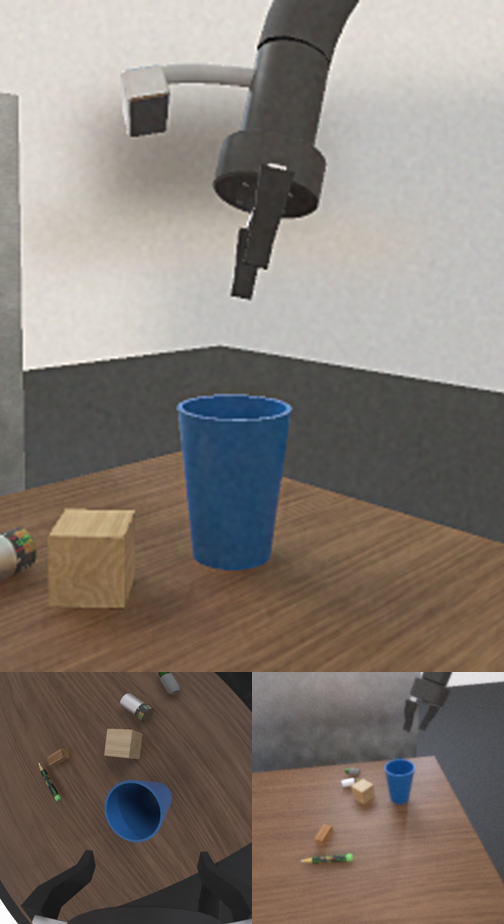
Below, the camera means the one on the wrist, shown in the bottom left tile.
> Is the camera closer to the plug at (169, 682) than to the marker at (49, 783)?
yes
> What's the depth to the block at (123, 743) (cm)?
26cm
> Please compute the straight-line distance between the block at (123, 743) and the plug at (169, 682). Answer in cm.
12cm
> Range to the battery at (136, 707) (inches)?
10in
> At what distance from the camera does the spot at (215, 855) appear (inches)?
11in
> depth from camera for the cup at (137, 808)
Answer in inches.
11in
